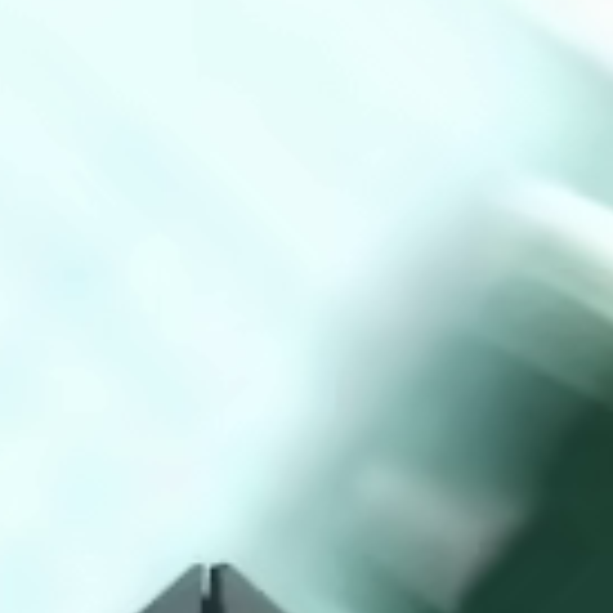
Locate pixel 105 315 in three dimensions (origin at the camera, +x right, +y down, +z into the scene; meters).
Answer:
(-0.105, 0.004, 0.531)

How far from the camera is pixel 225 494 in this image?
1.666 feet

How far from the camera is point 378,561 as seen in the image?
1.562 feet

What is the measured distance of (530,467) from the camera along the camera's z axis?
1.458 feet

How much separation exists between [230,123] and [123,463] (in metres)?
0.183

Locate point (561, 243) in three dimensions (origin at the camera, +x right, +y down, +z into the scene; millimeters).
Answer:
(104, -25, 440)

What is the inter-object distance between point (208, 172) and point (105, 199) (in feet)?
0.196

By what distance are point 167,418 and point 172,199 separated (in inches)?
4.36

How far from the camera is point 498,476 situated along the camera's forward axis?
0.450 metres

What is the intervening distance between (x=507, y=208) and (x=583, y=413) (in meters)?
0.092

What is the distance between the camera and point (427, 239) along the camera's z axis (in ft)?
1.515

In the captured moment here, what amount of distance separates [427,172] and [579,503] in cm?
15.5

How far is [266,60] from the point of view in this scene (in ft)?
1.596

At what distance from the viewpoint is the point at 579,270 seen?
17.19 inches

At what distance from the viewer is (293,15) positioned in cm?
48.0

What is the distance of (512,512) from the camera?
0.448 m

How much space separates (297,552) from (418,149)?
0.197 metres

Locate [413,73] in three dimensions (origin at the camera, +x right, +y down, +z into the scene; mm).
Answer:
(46, -100, 462)
